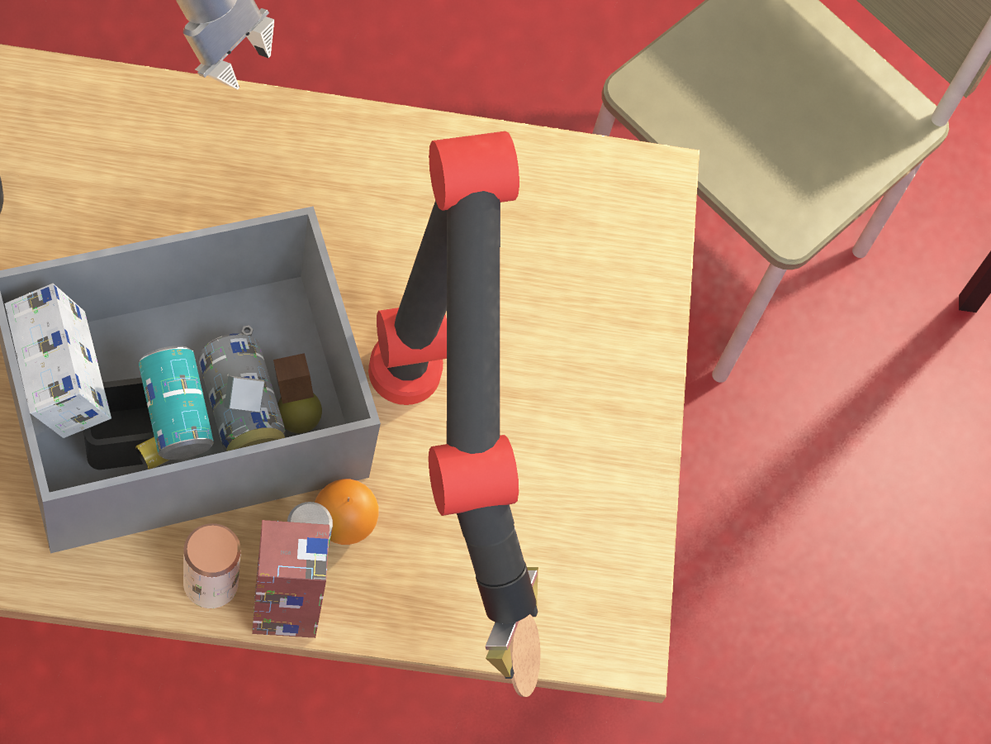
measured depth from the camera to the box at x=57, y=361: 2.53 m
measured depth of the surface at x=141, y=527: 2.63 m
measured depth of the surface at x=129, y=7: 3.97 m
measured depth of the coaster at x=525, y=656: 2.33 m
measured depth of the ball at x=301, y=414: 2.68 m
